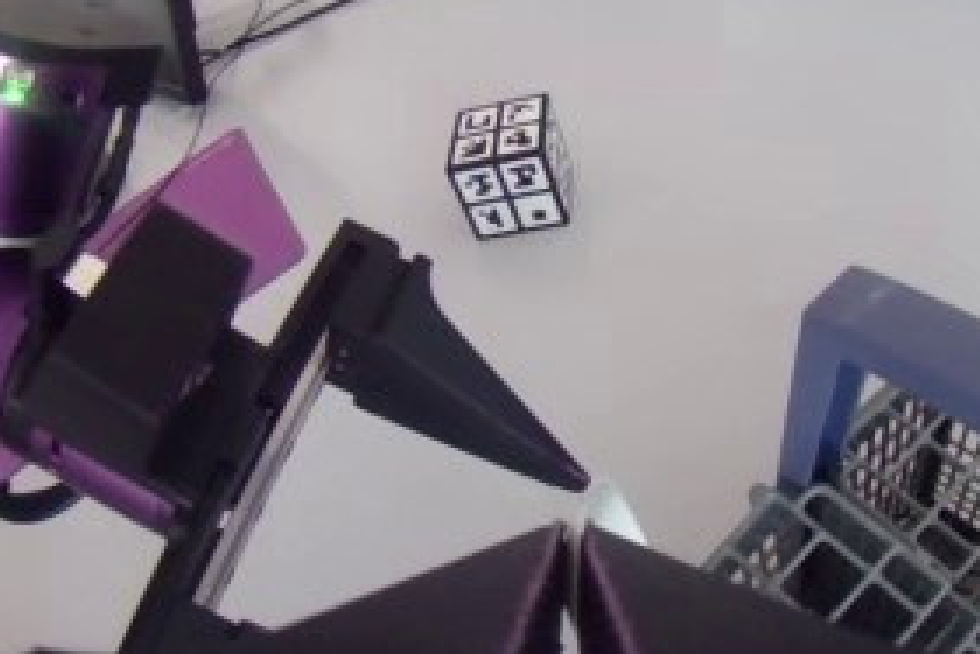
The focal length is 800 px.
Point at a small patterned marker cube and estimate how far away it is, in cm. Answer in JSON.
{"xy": [512, 162], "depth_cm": 44.9}
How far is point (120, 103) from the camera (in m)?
0.159
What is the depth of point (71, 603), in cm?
39.3
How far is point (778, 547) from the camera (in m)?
0.214
